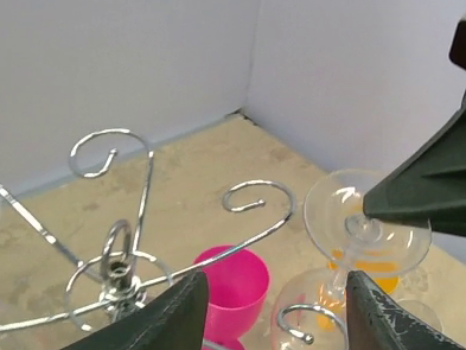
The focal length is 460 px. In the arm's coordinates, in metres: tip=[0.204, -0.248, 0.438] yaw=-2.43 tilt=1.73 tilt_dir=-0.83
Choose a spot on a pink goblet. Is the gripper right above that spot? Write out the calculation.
Pink goblet: pixel (240, 277)
Spot straight below the gripper: below the picture
Gap right in the picture ~ -0.001 m
Gap up in the picture ~ 0.250 m
Picture right, in the arm's axes = (cos(yaw), sin(yaw)) = (cos(-2.43), sin(-2.43)) = (-0.757, -0.653)
Picture up, in the arm's axes = (-sin(yaw), cos(yaw)) = (0.653, -0.757)
Move = gap right * picture right + gap up * picture up = -0.001 * (-0.757, -0.653) + 0.250 * (0.653, -0.757) = (0.164, -0.189) m
Target = tip + move = (0.204, -0.248) + (0.164, -0.189) = (0.368, -0.437) m
Length of the move = sqrt(0.164**2 + (-0.189)**2) = 0.250 m
Lined up (within 0.02 m)? 0.250 >= 0.02, so no
